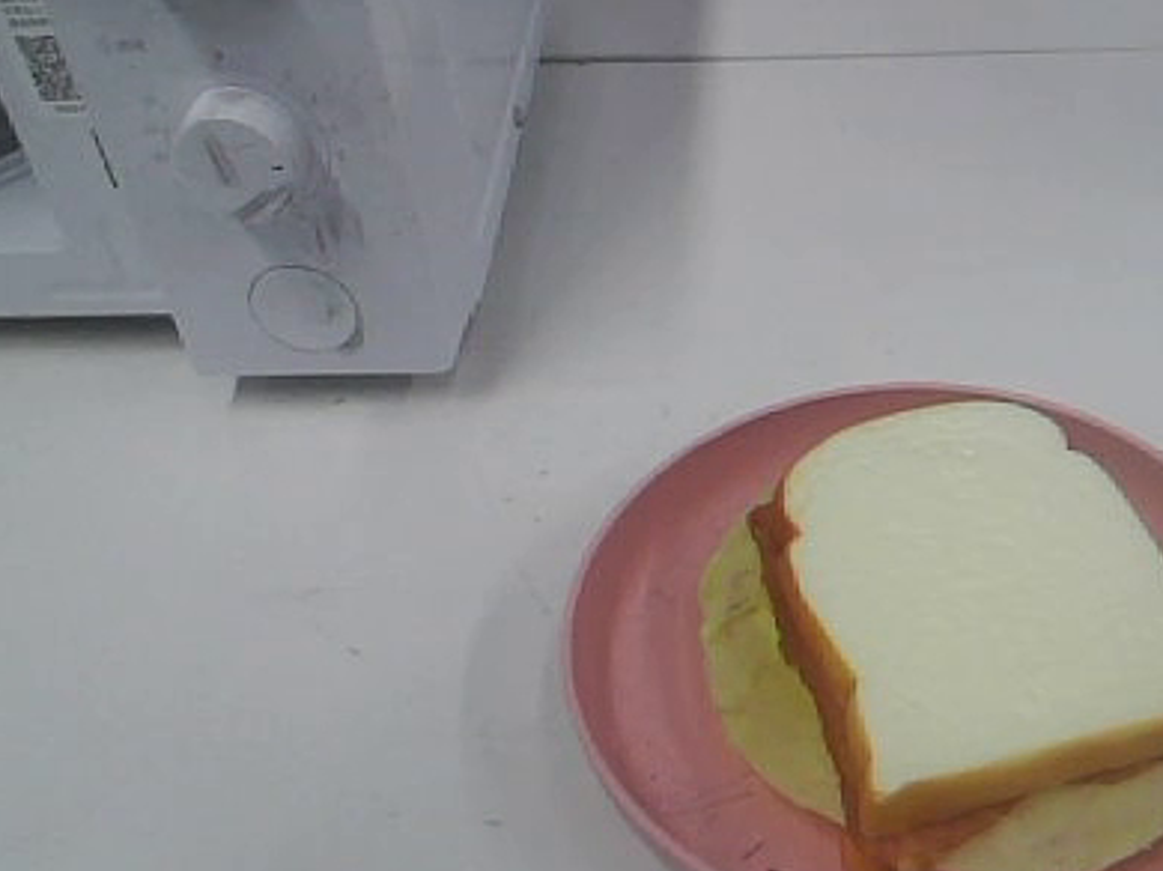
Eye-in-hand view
What's the minimum gripper opening that fits around the round button at (299, 305)? Answer: 3.5 centimeters
will need to grip the white round plastic knob at (240, 150), how wide is it Answer: 3.9 centimeters
width of the sandwich? Answer: 12.6 centimeters
